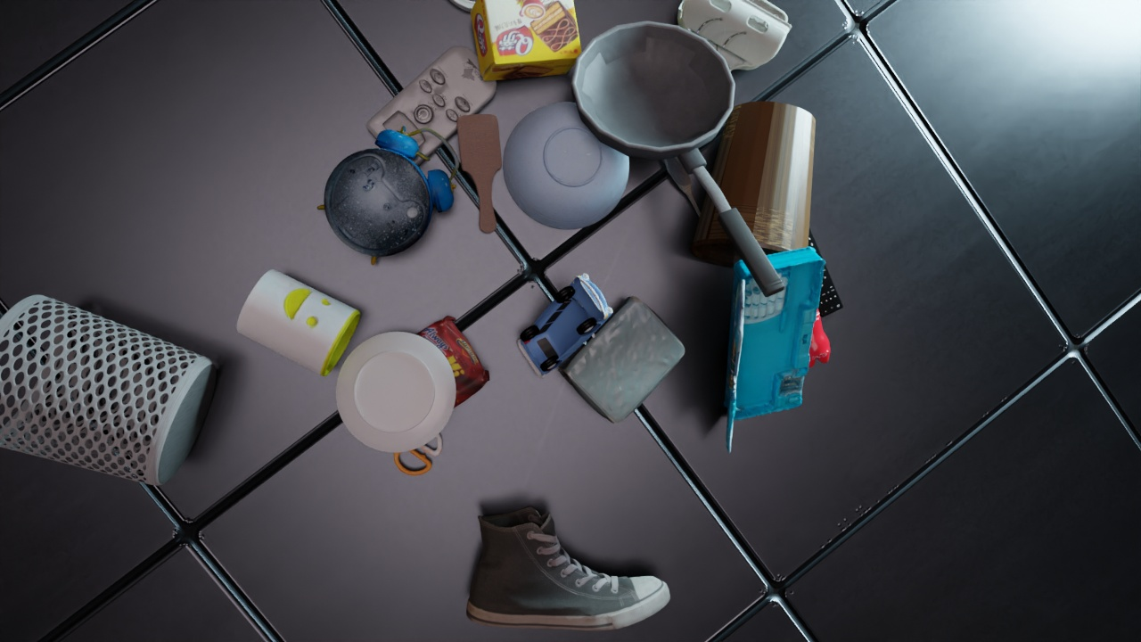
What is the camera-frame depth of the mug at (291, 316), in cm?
90.3
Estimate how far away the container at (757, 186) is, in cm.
93.7
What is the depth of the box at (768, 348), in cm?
90.6
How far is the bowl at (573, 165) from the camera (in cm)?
93.4
